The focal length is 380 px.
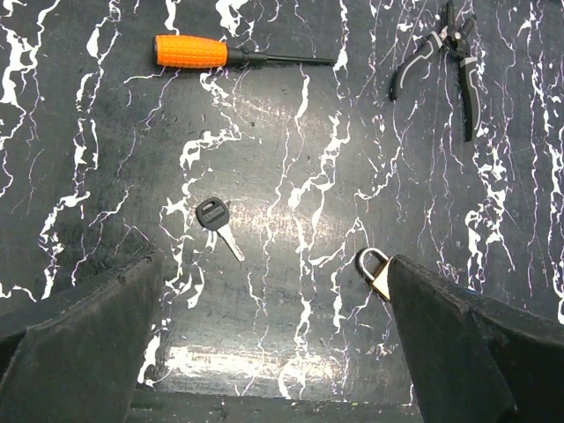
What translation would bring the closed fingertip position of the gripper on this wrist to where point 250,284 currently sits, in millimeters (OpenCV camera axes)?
(-25, 47, 197)

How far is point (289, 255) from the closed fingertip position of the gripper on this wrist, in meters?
0.214

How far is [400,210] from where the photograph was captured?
40.7cm

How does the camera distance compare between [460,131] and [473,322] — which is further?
[460,131]

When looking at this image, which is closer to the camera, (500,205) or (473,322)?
(473,322)

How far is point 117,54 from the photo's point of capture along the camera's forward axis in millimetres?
335

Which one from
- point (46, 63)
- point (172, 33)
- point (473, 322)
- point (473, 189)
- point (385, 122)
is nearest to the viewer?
point (473, 322)

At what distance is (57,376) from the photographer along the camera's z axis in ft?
0.258

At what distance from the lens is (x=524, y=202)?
466 mm

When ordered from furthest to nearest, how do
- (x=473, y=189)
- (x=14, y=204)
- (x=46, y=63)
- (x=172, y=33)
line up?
(x=473, y=189) → (x=172, y=33) → (x=46, y=63) → (x=14, y=204)

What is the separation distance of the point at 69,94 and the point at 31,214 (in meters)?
0.105

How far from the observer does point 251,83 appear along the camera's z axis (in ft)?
1.221

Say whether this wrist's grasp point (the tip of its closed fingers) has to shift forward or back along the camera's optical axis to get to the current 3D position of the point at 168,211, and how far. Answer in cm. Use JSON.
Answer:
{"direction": "forward", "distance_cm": 18.2}

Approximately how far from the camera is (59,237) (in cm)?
30.2

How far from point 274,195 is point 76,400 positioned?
0.287 meters

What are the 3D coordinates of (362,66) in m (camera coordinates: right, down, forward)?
(0.088, -0.158, 0.417)

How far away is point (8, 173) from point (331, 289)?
294mm

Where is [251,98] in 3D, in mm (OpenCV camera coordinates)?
(-29, -110, 370)

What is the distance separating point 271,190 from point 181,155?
8.9cm

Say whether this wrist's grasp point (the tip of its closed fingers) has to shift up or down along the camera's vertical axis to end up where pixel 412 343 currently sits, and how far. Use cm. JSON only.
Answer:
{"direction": "down", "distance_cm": 2.3}

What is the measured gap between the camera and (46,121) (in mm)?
310

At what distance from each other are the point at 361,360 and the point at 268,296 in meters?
0.115

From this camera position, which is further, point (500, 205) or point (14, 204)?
point (500, 205)

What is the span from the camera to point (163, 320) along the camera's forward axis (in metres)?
0.319

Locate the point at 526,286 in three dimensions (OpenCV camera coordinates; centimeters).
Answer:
(29.1, 9.0, 45.0)

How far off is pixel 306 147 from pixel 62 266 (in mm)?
241

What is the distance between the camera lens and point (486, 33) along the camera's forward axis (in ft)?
1.589
